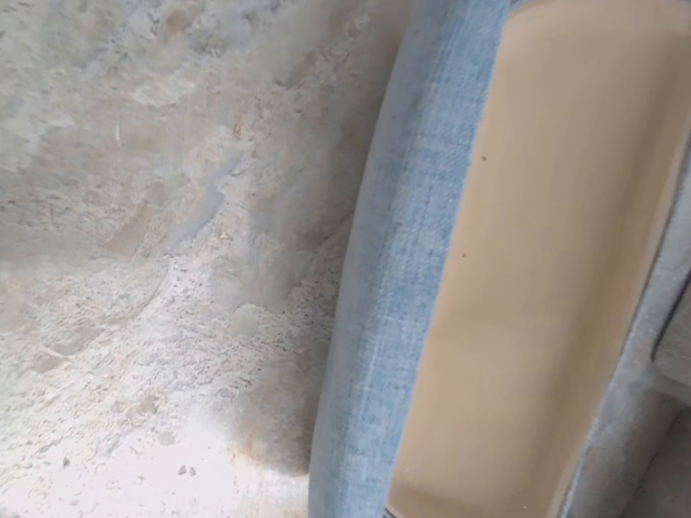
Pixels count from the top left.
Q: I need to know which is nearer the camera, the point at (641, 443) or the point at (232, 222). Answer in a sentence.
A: It's the point at (232, 222).
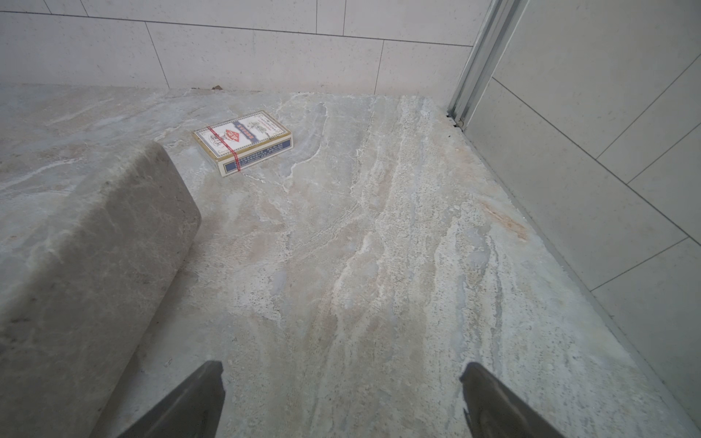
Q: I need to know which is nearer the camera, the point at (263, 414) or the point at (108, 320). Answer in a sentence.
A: It's the point at (108, 320).
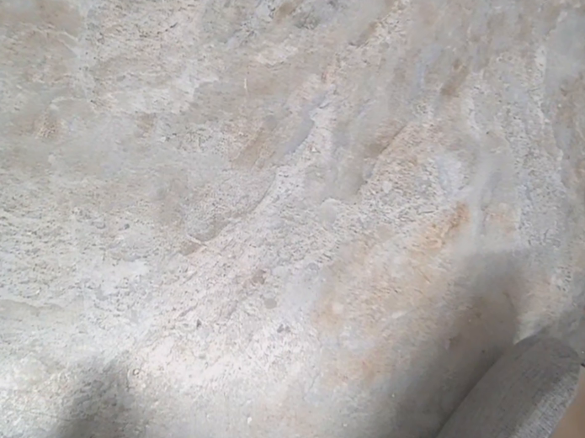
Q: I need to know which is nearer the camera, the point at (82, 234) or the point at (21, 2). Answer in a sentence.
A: It's the point at (21, 2).
